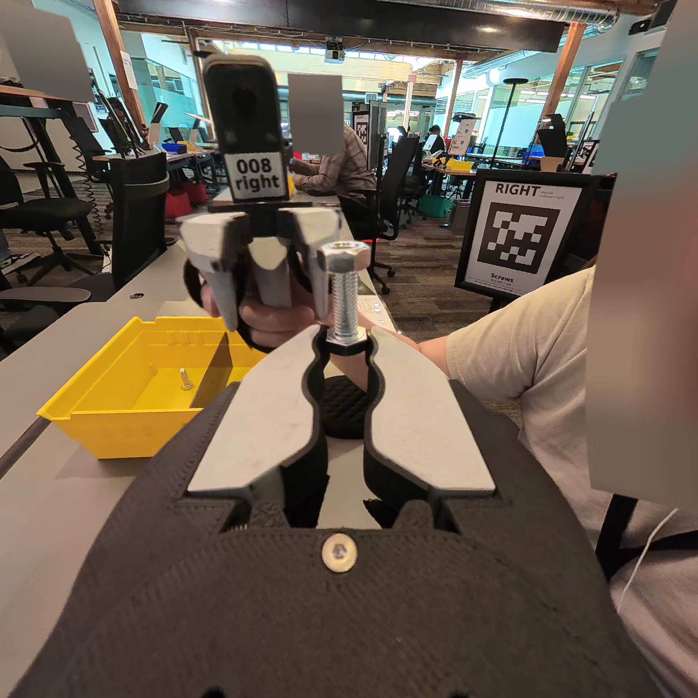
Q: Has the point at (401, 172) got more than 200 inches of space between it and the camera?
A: no
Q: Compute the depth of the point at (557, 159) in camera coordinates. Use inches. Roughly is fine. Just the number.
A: 91
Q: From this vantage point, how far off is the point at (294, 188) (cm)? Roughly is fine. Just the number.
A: 193
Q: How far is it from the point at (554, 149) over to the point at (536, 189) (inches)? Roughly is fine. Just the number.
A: 96
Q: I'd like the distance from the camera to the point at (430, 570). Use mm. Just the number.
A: 48
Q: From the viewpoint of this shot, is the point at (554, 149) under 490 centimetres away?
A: yes
